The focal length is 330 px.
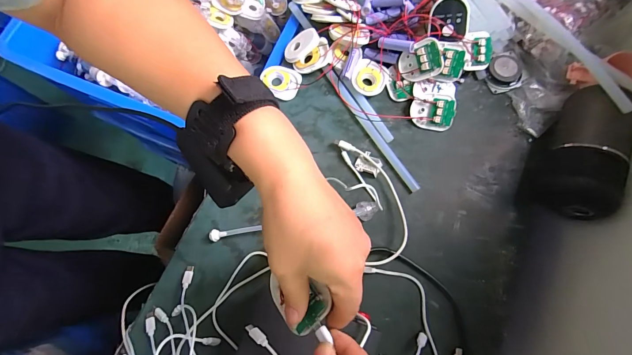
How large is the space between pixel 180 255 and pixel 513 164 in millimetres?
454

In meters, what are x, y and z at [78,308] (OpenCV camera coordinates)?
(-0.449, 0.248, 0.617)

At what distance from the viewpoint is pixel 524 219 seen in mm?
423

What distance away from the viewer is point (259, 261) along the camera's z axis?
40.9 centimetres

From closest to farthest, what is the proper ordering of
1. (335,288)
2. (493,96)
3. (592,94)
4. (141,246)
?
(335,288), (592,94), (493,96), (141,246)

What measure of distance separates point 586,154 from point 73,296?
84.4 cm

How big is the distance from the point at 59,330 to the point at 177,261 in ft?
2.167

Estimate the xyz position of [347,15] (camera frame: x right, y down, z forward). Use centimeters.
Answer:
(4.5, -23.5, 47.2)

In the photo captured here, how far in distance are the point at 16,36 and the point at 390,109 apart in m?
0.593

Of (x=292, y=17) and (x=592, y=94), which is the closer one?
(x=592, y=94)

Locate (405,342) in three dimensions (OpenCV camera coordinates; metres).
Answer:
(0.106, 0.197, 0.389)

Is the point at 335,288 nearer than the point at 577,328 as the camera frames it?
Yes

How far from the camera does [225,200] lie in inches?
10.20

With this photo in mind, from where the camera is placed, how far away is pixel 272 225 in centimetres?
21.2

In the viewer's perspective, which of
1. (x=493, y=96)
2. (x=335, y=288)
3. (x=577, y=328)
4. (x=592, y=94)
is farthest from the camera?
(x=493, y=96)

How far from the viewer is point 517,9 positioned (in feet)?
1.550

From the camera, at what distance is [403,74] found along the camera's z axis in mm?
463

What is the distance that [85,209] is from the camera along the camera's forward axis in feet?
1.899

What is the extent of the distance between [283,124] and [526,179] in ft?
1.206

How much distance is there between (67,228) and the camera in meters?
0.592

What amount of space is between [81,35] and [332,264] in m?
0.216

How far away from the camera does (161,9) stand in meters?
0.206
